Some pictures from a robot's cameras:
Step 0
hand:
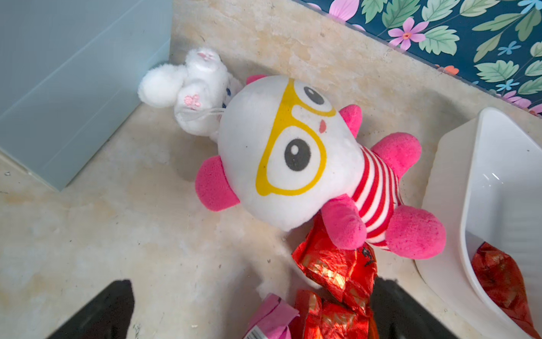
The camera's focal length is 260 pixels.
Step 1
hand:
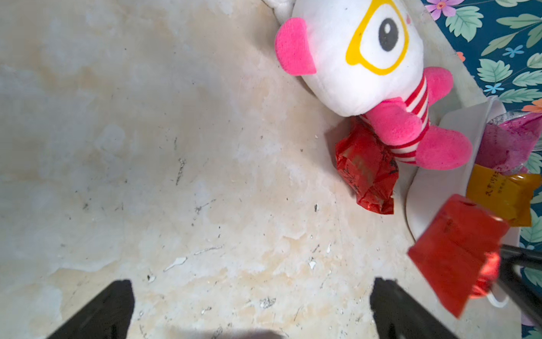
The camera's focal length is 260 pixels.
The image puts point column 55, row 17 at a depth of 5 inches.
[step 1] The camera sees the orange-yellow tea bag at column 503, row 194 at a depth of 11 inches.
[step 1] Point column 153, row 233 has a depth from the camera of 6 inches.
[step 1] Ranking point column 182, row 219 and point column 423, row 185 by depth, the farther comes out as point column 423, row 185.
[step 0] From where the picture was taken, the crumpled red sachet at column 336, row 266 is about 9 inches away.
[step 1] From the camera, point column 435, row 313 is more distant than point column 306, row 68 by 7 inches.
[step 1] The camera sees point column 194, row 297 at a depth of 7 inches.
